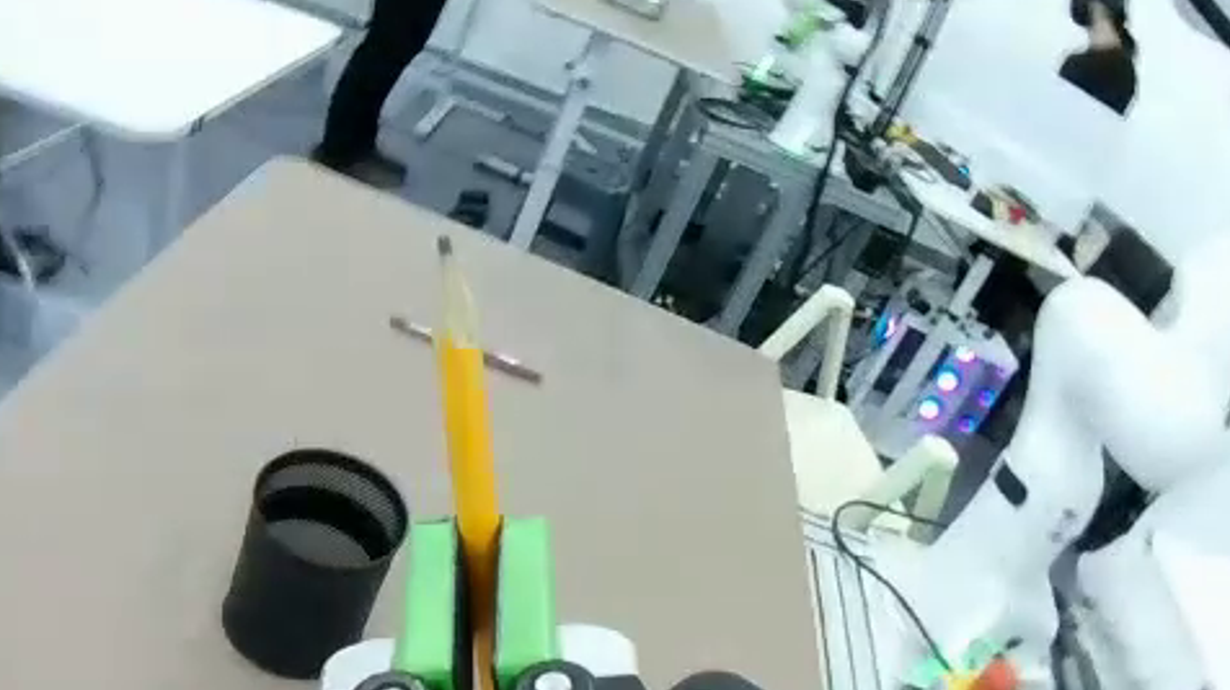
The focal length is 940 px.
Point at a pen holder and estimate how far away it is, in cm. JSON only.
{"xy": [326, 528], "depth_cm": 51.3}
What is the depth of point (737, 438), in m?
0.852
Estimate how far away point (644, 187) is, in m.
3.085
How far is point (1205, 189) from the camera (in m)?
2.953
